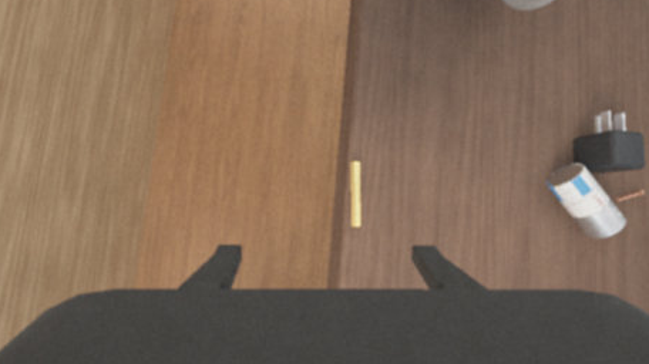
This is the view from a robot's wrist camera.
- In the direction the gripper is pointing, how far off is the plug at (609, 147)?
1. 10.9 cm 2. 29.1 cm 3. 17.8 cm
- 1
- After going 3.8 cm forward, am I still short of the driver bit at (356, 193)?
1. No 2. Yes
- 2
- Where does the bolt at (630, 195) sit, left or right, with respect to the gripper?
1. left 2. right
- 2
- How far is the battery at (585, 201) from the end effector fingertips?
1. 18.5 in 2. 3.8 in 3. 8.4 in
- 3
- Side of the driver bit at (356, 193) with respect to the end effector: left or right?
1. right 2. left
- 1
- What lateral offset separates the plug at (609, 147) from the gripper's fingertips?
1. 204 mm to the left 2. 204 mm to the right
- 2
